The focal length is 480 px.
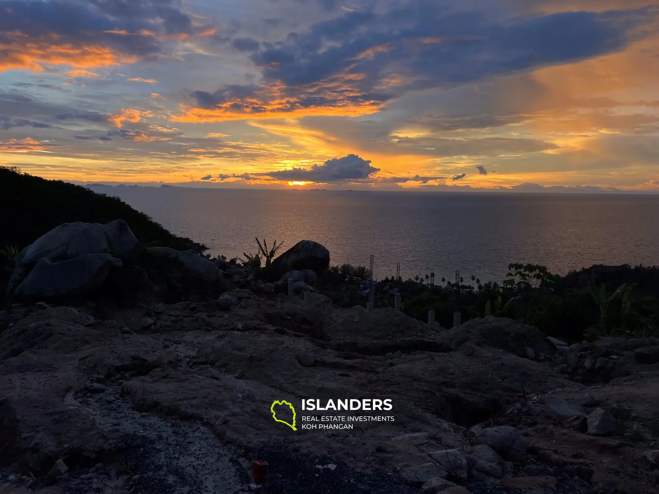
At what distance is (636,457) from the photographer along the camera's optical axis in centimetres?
578

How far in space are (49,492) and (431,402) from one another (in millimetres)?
5399

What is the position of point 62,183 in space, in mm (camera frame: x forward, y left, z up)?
(36781, 20381, 4860)

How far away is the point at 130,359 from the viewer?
29.6 feet

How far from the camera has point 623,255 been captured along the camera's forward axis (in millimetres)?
65500

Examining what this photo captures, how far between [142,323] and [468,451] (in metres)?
8.66

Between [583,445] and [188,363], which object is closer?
[583,445]

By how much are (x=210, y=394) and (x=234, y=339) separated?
288 centimetres

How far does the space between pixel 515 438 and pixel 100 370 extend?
6.84 m

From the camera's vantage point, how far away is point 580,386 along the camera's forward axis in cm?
907

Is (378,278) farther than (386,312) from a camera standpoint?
Yes

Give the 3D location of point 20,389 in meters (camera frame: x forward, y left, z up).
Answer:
(7.53, 4.81, -2.23)

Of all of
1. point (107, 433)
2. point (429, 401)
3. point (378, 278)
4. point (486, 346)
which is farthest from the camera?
point (378, 278)

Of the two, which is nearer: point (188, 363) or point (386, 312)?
point (188, 363)

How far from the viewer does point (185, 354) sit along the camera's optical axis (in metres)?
9.84

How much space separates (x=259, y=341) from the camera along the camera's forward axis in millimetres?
10312

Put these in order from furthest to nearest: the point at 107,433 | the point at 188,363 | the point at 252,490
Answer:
the point at 188,363 → the point at 107,433 → the point at 252,490

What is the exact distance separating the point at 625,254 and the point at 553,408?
232 ft

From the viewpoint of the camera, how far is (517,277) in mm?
48375

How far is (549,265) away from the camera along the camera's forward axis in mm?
55406

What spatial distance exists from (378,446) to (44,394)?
16.8 feet

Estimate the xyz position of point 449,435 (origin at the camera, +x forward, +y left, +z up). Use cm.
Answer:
(657, -164, -256)

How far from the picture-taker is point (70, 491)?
511 cm
